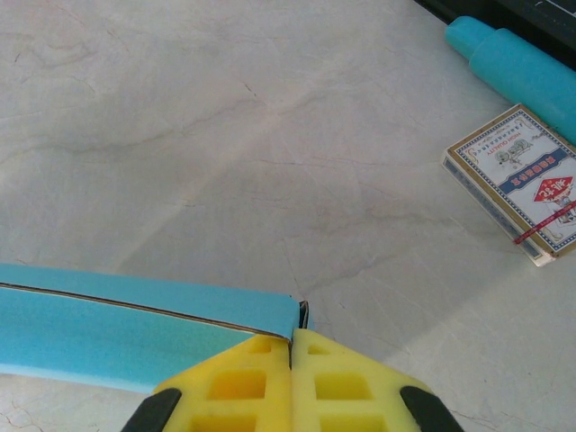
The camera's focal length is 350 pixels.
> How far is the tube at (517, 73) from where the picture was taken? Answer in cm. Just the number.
22.7
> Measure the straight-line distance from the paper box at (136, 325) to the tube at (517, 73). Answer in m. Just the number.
0.263
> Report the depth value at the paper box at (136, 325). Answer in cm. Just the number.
9.6
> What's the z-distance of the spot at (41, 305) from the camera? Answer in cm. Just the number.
10.1
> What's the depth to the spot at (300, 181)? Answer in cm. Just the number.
26.2
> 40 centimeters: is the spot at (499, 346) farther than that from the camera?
No.
